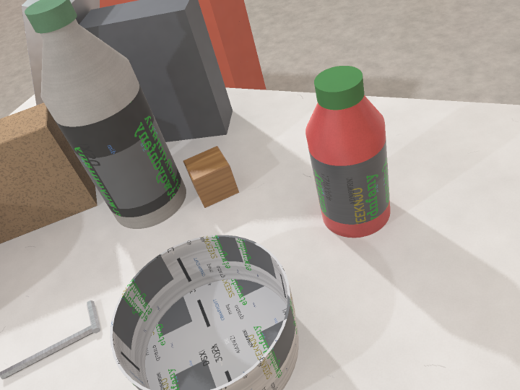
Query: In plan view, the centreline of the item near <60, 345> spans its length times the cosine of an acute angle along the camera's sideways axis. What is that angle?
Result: Approx. 25 deg
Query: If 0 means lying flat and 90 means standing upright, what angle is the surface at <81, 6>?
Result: Approx. 65 deg
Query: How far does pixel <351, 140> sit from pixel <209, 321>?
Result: Approx. 6.1 in
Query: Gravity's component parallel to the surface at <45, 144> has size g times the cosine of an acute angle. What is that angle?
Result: Approx. 0 deg
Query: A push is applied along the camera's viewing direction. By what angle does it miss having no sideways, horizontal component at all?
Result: Approx. 48 deg
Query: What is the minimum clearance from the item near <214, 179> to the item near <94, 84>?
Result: Approx. 0.3 in
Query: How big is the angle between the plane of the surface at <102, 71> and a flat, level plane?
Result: Approx. 60 deg
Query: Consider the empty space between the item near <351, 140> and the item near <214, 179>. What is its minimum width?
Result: Approx. 3.1 in
